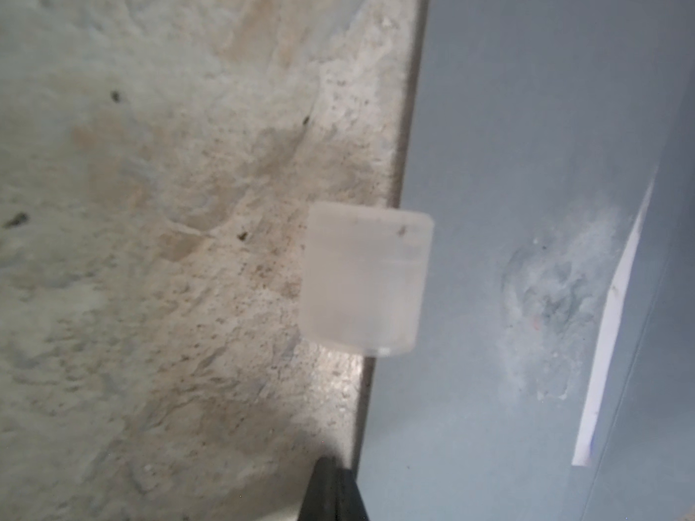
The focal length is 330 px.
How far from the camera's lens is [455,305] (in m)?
0.094

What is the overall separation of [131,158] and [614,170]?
0.123 metres

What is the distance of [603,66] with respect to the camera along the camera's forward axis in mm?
93

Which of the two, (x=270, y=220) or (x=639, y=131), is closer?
(x=270, y=220)

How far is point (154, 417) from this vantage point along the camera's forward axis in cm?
7.2

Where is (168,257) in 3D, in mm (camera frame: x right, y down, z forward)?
(-38, -1, 67)

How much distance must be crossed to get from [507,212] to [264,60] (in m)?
0.069

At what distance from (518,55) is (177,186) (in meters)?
0.084

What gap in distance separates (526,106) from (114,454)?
0.126 metres

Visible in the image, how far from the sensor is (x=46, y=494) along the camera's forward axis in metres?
0.066

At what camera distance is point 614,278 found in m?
0.111

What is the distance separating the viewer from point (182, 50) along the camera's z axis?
0.205 feet

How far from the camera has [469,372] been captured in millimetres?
100

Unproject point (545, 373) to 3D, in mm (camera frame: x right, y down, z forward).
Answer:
(64, 35, 110)

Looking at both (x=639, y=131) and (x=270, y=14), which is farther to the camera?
(x=639, y=131)

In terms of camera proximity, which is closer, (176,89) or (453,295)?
(176,89)

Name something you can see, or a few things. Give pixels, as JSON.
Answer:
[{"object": "small translucent cylinder", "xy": [365, 281]}]

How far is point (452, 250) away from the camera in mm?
90
